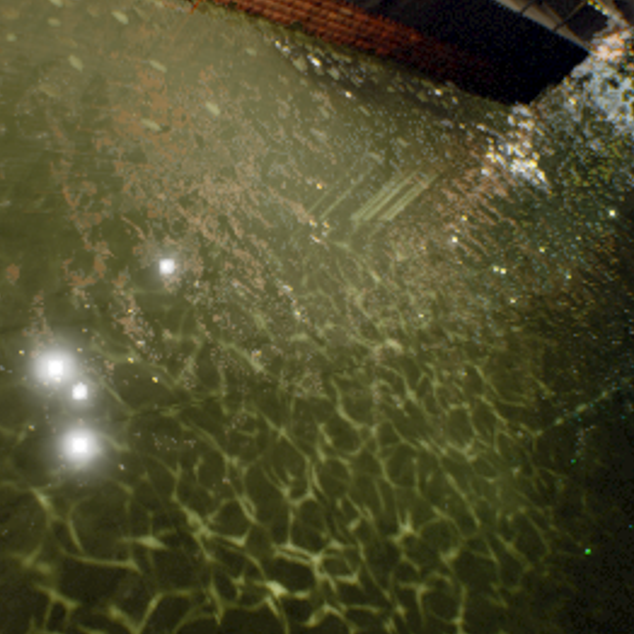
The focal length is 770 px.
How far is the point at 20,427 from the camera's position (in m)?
7.72

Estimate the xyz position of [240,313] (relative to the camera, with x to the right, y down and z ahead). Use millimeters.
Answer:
(-1157, -56, 11162)

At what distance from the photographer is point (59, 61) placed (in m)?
6.88

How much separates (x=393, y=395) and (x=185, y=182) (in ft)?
17.9

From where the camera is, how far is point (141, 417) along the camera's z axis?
29.8ft

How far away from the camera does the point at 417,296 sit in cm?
1535

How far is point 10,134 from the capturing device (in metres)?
7.31

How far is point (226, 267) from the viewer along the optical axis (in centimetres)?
1118

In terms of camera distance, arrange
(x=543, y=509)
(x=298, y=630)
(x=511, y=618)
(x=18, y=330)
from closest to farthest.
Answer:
1. (x=18, y=330)
2. (x=298, y=630)
3. (x=511, y=618)
4. (x=543, y=509)

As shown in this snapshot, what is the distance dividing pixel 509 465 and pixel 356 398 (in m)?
3.93

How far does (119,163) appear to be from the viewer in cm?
869

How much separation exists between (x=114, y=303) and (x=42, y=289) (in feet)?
3.32

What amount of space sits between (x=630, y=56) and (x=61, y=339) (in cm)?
1450

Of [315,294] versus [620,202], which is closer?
[315,294]

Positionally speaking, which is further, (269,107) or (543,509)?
(543,509)

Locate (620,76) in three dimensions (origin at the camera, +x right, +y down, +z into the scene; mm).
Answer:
(6404, -5193, 17626)

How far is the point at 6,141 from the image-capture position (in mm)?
7358

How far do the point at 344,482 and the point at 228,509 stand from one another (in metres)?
2.35

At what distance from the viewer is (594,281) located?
59.1ft

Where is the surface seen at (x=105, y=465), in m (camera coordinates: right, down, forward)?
(-2.37, 1.64, 8.34)

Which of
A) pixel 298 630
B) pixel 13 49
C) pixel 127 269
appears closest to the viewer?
pixel 13 49

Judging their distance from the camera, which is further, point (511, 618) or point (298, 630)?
point (511, 618)

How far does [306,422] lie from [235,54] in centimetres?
533
